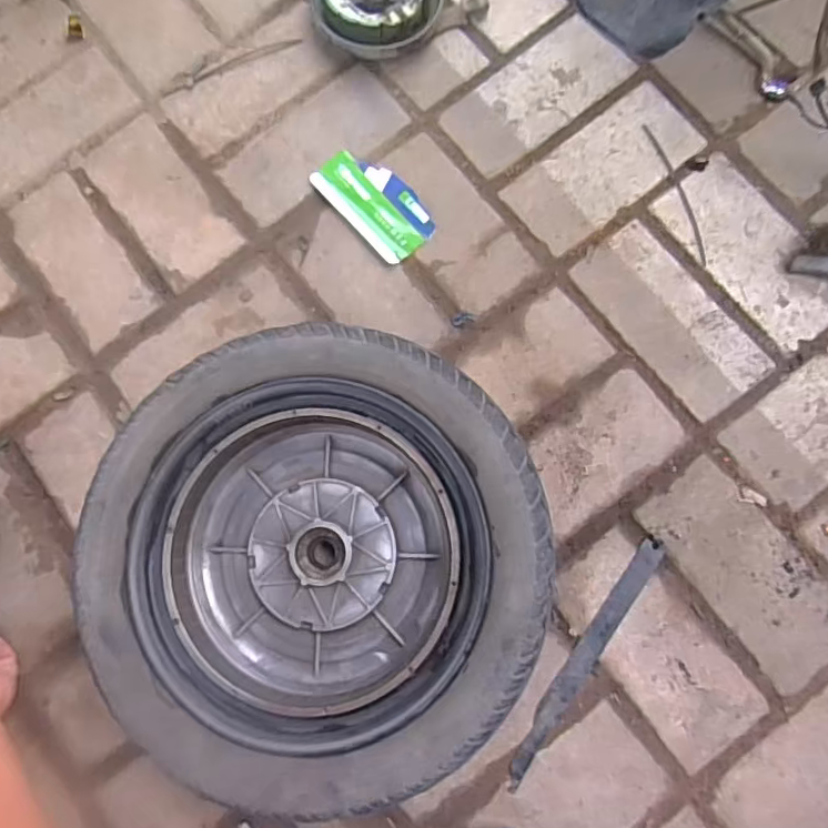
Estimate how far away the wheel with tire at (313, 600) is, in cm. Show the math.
Edges: (313, 322), (313, 820)
Actual size ≈ 39.8 cm
Size in the image = 820 - 322 = 498 px
Focal length ≈ 620 px
Distance from the camera = focal length * actual size / size in the image = 620 * 39.8 / 498 = 49.6 cm
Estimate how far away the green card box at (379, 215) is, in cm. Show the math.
Edges: (332, 157), (420, 248)
Actual size ≈ 12.1 cm
Size in the image = sqrt((420 - 332)^2 + (248 - 157)^2) = 127 px
Distance from the camera = focal length * actual size / size in the image = 620 * 12.1 / 127 = 59.1 cm
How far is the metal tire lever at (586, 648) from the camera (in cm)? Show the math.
Edges: (658, 540), (509, 778)
Actual size ≈ 23.3 cm
Size in the image = sqrt((658 - 509)^2 + (778 - 540)^2) = 281 px
Distance from the camera = focal length * actual size / size in the image = 620 * 23.3 / 281 = 51.4 cm
